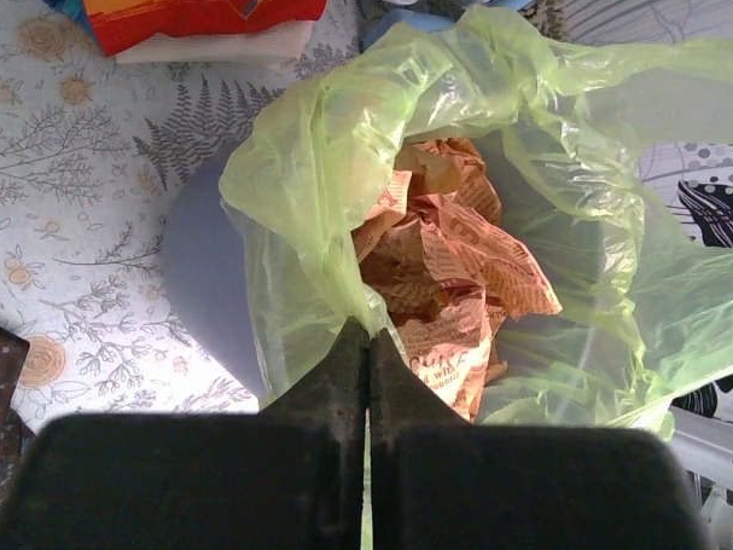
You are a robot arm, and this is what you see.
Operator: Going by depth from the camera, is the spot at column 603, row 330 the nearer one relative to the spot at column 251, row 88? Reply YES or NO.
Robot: YES
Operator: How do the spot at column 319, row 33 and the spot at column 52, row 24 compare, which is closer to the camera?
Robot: The spot at column 52, row 24
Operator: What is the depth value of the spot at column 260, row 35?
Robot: 42.3 centimeters
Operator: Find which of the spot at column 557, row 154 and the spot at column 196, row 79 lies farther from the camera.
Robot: The spot at column 196, row 79
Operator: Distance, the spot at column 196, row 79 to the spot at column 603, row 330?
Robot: 38.8 centimeters
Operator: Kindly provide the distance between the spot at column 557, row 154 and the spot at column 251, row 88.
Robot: 32.1 centimeters
